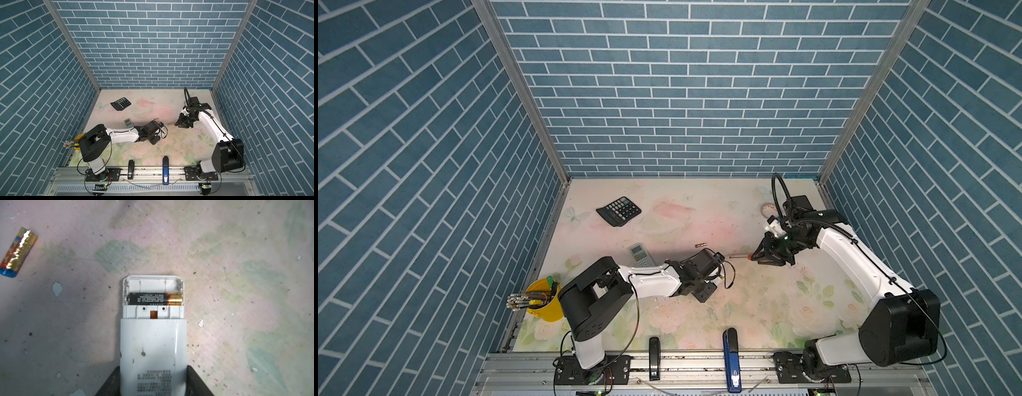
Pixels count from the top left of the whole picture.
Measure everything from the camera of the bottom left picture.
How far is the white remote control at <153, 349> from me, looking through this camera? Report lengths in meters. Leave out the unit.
0.084
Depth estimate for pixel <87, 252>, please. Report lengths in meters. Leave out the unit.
0.105
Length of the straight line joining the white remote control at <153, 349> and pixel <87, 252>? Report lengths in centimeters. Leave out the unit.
10.2
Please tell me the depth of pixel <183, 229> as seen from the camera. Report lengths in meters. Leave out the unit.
0.107
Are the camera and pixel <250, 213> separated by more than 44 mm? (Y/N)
Y
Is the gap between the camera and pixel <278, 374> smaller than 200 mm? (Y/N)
Y
